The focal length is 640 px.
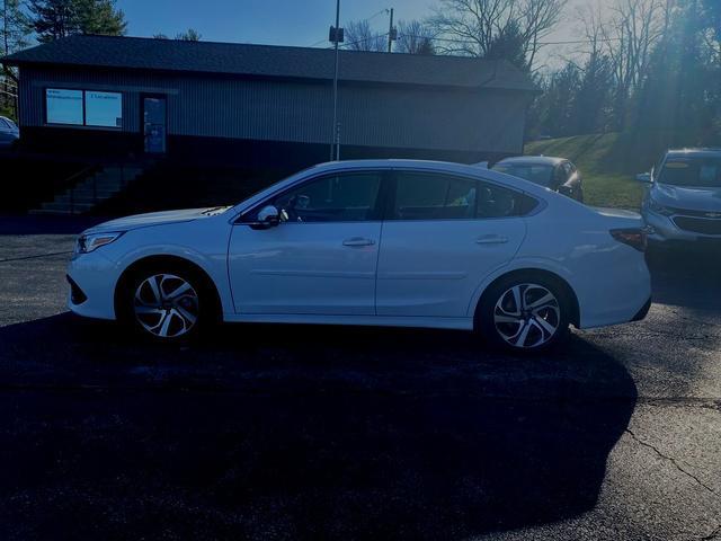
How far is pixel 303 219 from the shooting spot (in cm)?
531

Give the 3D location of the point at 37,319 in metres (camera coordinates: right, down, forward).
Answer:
(-3.09, 0.47, 6.10)

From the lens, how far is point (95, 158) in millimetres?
22578

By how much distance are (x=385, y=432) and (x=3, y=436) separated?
215 centimetres

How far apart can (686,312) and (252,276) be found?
5.10 metres

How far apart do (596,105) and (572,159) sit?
33.6 meters

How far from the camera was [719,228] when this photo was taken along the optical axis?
1024 cm

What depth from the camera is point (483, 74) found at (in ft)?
83.5

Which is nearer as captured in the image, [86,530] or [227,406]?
[86,530]

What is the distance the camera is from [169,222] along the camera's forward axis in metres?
5.32

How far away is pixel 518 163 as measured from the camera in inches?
550

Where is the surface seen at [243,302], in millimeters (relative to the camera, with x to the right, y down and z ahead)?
(-957, 263, 5227)

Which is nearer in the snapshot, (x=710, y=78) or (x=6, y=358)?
(x=6, y=358)

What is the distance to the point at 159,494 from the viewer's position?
119 inches

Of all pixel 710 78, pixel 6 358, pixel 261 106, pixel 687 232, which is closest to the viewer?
pixel 6 358

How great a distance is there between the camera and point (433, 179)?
5391mm

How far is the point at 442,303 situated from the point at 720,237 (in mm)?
7188

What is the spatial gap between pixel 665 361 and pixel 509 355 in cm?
132

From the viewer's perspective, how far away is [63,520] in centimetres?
279

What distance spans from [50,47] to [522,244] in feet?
82.8

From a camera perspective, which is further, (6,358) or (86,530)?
(6,358)

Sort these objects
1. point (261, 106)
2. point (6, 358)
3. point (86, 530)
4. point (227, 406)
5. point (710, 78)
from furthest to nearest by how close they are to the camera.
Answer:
1. point (710, 78)
2. point (261, 106)
3. point (6, 358)
4. point (227, 406)
5. point (86, 530)

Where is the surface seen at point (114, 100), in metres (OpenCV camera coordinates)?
(-9.41, -6.48, 24.36)
